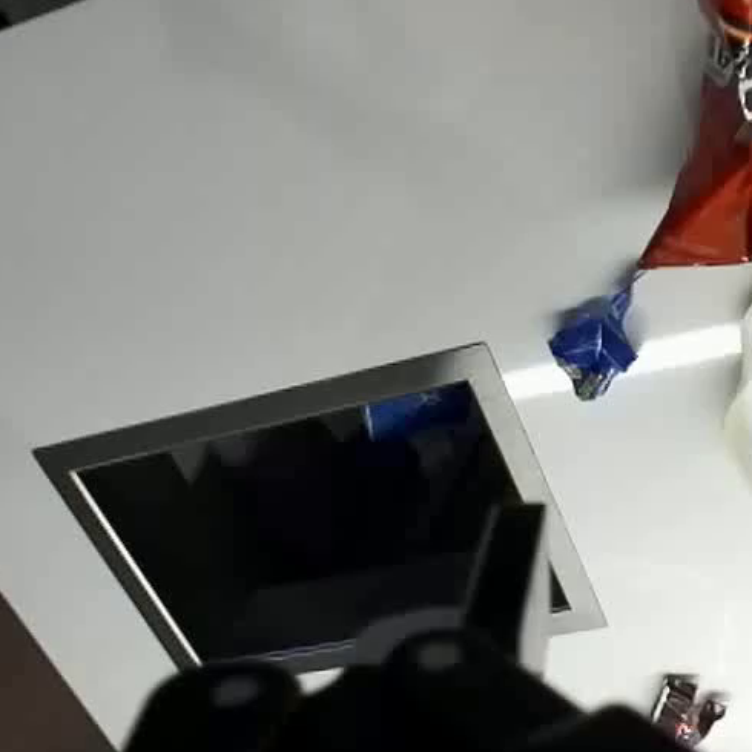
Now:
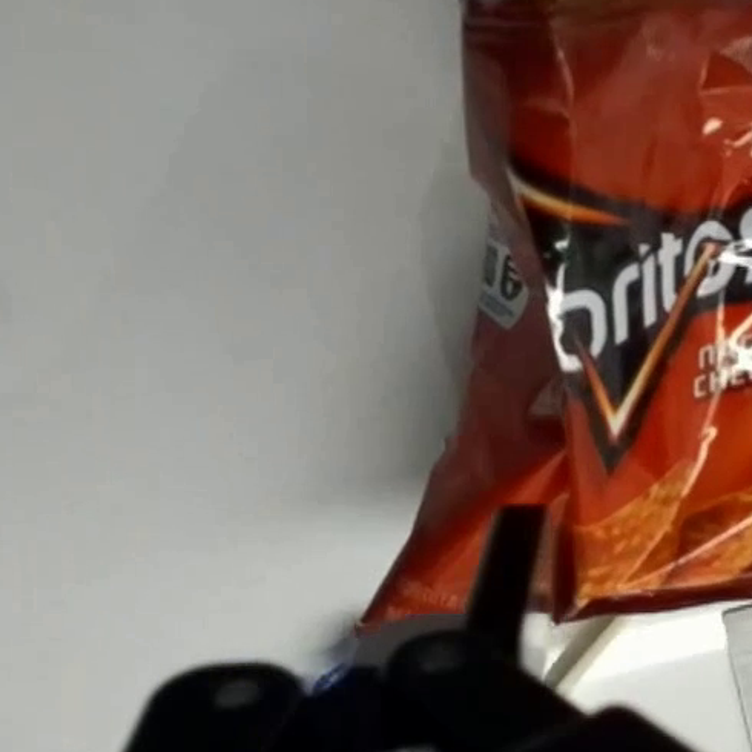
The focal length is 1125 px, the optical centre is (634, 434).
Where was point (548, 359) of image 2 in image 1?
[739, 114]
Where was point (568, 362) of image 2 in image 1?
[750, 116]
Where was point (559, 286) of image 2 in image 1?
[743, 75]
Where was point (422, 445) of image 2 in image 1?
[675, 156]
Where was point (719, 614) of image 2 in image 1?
out of view
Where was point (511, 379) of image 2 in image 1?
[722, 121]
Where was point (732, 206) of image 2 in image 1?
out of view
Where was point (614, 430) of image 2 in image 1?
out of view
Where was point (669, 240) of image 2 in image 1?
out of view
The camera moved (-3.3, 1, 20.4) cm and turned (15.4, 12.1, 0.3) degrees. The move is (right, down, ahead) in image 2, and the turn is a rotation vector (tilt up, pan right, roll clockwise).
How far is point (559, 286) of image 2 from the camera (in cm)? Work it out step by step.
Same point in image 1: (743, 75)
Lens distortion: small
With the camera's turn undone = (743, 75) rotated by (-15.4, -12.1, -0.3) degrees = (503, 390)
Parallax in y = 390 - 286 = 104 px
Pixels from centre = 390 - 434 = -44 px
Depth = (focal length * move down - pixels from centre * move ahead) / parallax = (1125 * 1 - (-44) * 20.4) / 104 = (1125 - (-897.6)) / 104 = 2022.6 / 104 = 19.4 cm
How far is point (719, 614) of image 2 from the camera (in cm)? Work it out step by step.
Same point in image 1: out of view, so can't triangulate
Depth by eye: about 30.9 cm
